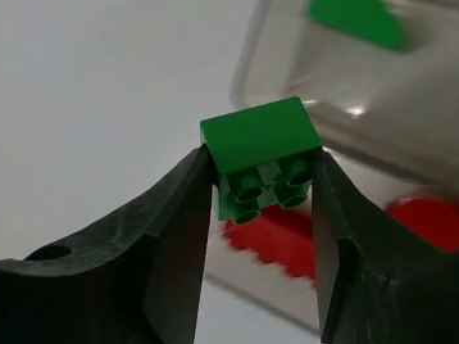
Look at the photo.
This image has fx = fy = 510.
The green lego @ (x=262, y=146) less wide than 0.5 inches? (yes/no)

no

Quick one: depth of the green lego @ (x=262, y=146) in inches? A rough figure will do. Just the number.

6

